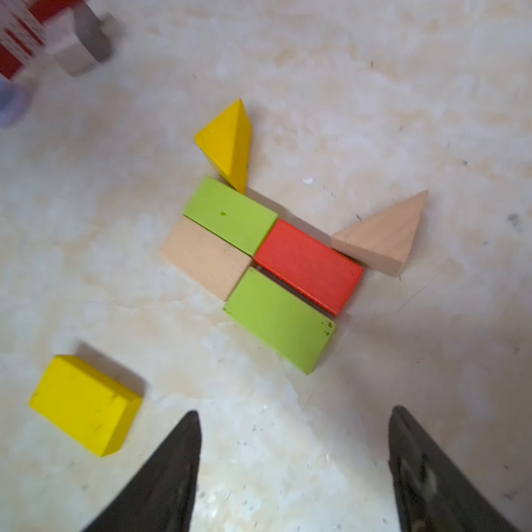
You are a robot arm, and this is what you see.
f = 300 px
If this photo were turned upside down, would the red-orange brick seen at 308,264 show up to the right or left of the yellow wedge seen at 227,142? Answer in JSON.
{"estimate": "left"}
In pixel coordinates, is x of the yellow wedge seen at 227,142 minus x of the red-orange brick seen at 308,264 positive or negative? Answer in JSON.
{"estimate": "negative"}
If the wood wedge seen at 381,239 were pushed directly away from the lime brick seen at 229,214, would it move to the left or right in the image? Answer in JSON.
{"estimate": "right"}
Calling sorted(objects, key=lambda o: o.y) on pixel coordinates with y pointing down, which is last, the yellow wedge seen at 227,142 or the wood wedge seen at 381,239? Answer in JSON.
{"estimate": "the wood wedge"}
